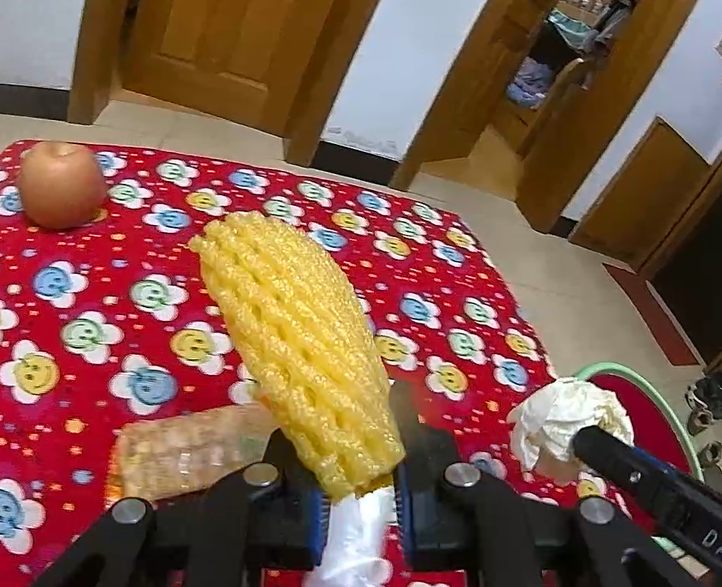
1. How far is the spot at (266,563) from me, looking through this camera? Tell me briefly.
Close to 6.6 centimetres.
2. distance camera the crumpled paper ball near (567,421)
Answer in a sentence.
The depth is 18.1 centimetres.
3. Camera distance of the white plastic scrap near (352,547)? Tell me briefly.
16.7 centimetres from the camera.
